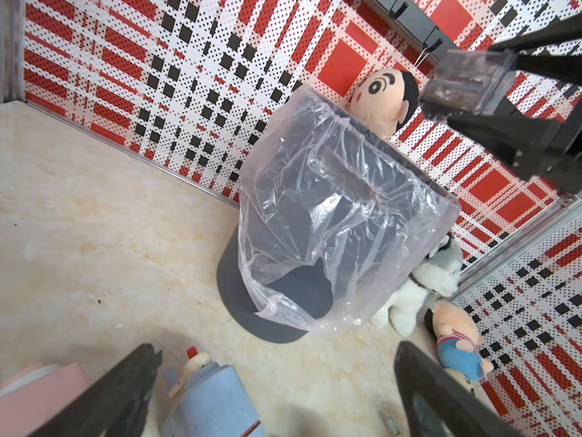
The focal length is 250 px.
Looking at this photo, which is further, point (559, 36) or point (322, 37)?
point (322, 37)

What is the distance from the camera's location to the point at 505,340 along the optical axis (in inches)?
27.87

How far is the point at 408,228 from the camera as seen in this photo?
0.229 m

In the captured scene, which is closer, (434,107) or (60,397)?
(60,397)

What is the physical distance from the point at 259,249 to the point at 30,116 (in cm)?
48.4

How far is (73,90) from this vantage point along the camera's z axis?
1.481ft

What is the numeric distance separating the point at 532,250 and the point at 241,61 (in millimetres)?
883

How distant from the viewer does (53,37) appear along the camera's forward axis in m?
0.402

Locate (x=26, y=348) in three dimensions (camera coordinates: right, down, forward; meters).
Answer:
(-0.244, 0.112, 0.213)

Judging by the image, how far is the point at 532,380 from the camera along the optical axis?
0.636 meters

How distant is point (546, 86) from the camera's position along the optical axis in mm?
534

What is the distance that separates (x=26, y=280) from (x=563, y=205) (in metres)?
1.087

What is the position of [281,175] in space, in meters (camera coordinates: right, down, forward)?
(-0.010, -0.040, 0.242)

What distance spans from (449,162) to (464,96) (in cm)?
44.7

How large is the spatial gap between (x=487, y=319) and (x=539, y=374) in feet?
0.488

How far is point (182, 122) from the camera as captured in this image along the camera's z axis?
516mm

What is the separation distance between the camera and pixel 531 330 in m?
0.673

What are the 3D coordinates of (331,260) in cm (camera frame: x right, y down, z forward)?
(3.8, 3.8, 24.1)

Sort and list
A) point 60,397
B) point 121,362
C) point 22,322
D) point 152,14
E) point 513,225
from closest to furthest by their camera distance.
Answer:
point 121,362
point 60,397
point 22,322
point 152,14
point 513,225

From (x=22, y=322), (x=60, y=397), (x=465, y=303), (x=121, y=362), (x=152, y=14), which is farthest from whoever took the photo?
(x=465, y=303)

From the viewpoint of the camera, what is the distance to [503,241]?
77.0cm

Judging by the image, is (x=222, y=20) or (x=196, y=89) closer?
(x=222, y=20)

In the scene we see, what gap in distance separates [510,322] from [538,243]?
21.6 cm
